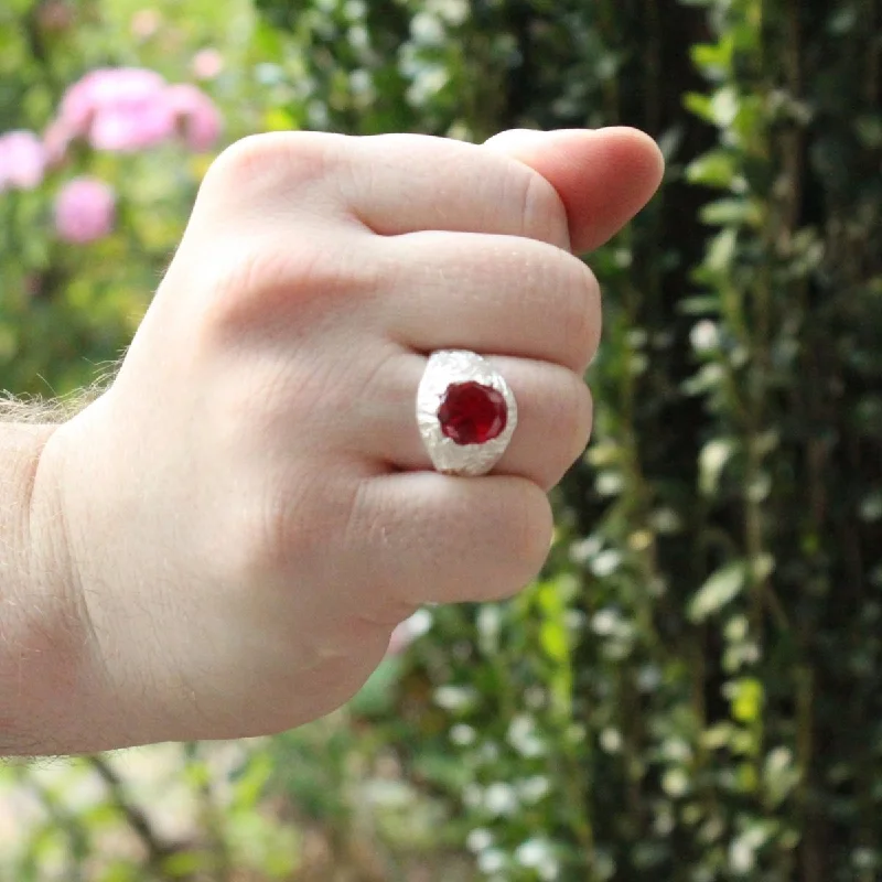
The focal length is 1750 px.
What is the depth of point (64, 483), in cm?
34.0
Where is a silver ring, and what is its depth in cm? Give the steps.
Pixel: (464, 412)
Endpoints: (455, 350), (473, 474)
Span in the image = sqrt((473 - 455)**2 + (474 - 350)**2) = 125 px
Physical span ~ 2.1 cm
Depth = focal length * physical span / span in the image = 1750 * 2.1 / 125 = 29.4 cm
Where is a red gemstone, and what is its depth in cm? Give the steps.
Pixel: (472, 412)
Endpoints: (438, 410), (507, 416)
Span in the image = sqrt((507 - 438)**2 + (416 - 410)**2) = 69 px
Physical span ~ 1.2 cm
Depth = focal length * physical span / span in the image = 1750 * 1.2 / 69 = 30.4 cm
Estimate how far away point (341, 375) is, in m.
0.293
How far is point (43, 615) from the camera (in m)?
0.338
